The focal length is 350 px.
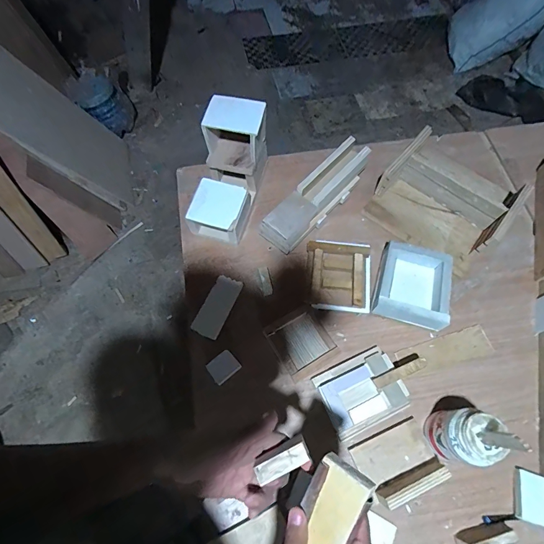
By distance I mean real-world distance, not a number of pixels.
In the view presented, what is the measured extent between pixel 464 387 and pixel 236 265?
499 mm

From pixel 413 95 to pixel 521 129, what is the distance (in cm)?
117.6

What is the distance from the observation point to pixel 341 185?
753mm

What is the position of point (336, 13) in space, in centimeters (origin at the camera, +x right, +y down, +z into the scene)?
(43.1, -171.4, 232.7)

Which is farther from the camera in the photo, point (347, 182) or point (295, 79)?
point (295, 79)

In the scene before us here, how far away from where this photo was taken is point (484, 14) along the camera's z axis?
193.2 centimetres

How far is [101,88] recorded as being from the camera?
4.913 ft

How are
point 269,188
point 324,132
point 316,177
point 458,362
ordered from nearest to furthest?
point 458,362
point 316,177
point 269,188
point 324,132

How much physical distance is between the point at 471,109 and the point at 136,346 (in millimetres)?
2120

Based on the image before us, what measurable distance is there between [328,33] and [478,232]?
194.5cm

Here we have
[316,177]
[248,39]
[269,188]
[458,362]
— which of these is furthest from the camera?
[248,39]

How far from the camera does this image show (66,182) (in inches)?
51.47

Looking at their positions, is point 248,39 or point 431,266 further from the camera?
point 248,39

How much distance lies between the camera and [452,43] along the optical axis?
2.046 meters

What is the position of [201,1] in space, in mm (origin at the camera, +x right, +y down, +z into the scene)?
(-440, -1688, 2185)

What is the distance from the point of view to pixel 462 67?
200.6 centimetres

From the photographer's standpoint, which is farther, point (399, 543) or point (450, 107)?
point (450, 107)

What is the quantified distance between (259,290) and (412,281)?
1.012 feet

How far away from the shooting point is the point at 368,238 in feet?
2.520

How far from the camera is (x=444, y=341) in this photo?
26.69 inches

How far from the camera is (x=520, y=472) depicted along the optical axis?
58.7 centimetres

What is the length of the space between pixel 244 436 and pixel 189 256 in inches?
18.11

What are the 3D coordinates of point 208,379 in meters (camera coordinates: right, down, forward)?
(-0.115, 0.197, 0.641)
